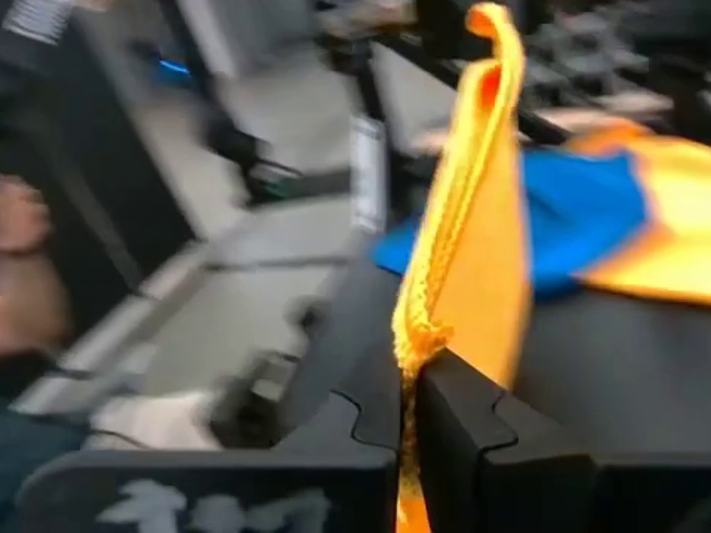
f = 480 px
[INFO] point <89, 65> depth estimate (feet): 7.1
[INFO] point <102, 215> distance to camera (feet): 7.4
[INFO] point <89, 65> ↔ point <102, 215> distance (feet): 2.2
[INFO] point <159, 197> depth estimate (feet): 8.3
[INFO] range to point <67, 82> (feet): 6.8
